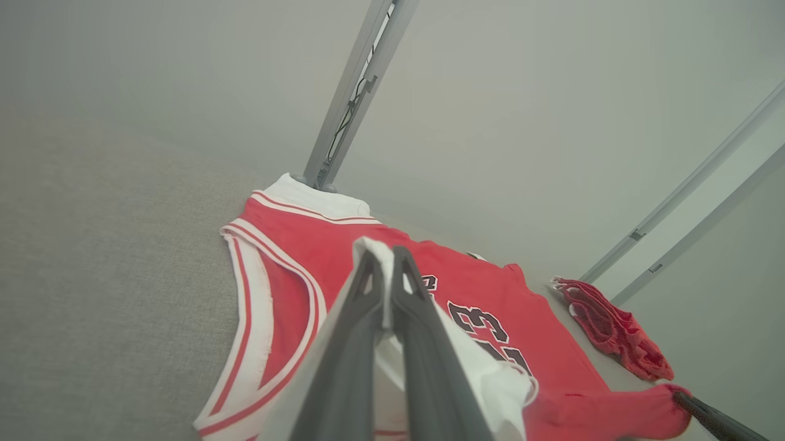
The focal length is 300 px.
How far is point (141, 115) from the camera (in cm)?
55.4
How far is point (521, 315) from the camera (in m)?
0.375
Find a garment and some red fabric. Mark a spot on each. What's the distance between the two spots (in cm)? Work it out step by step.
Garment: at (298, 227), depth ≈ 29.6 cm
Red fabric: at (617, 335), depth ≈ 40.5 cm
Offset across the image ≈ 42.9 cm
Depth offset = 40.5 − 29.6 = 10.9 cm
Straight-line distance = √(offset across the image² + depth offset²) = √(42.9² + 10.9²) = 44.3 cm
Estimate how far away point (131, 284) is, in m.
0.175
